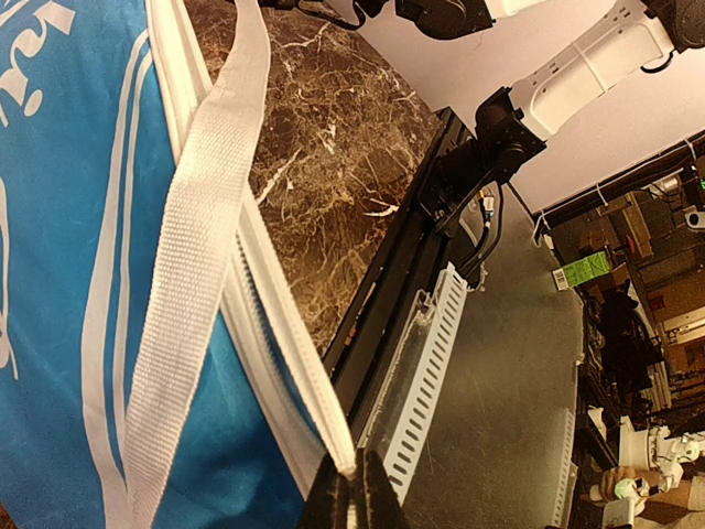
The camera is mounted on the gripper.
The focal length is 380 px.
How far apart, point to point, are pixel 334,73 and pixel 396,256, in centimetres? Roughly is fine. 24 cm.
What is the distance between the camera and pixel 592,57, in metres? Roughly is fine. 0.28 m.
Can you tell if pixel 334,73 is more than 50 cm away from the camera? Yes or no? No.
